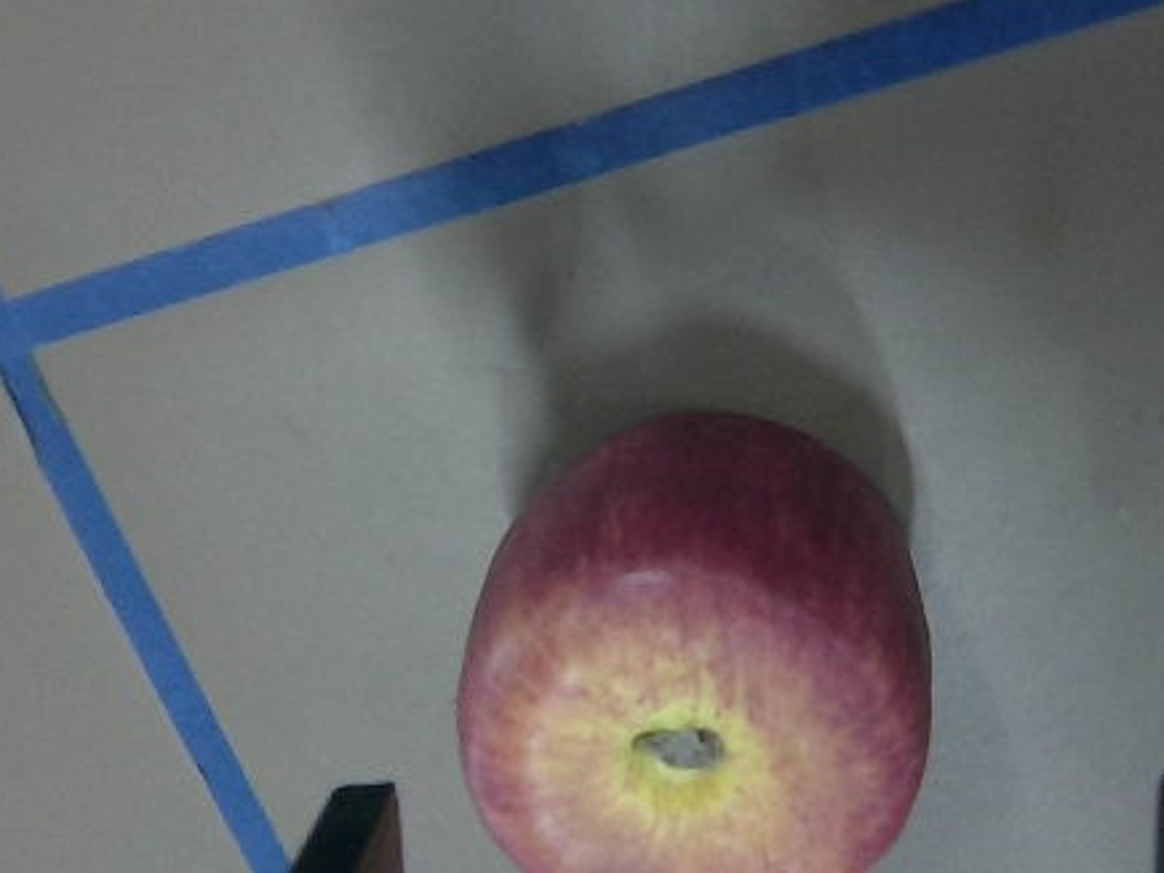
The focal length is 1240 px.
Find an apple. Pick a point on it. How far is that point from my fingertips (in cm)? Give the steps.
Where the fingertips would meet: at (770, 806), depth ≈ 16.0 cm
Apple: at (695, 679), depth ≈ 17.2 cm
Forward = object depth − fingertip depth = 17.2 − 16.0 = 1.2 cm
Right of the fingertips ≈ -1.0 cm
Down from the fingertips ≈ -1.4 cm
Straight-line distance = √(forward² + right² + down²) = √(1.2² + (-1.0)² + (-1.4)²) = 2.1 cm
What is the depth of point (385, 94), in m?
0.203
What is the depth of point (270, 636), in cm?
24.2
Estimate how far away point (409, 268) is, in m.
0.213
